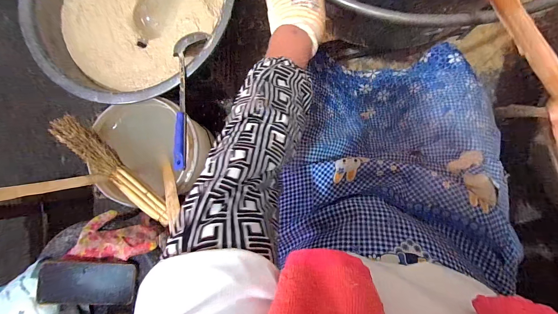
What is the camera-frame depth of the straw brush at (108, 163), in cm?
56.9
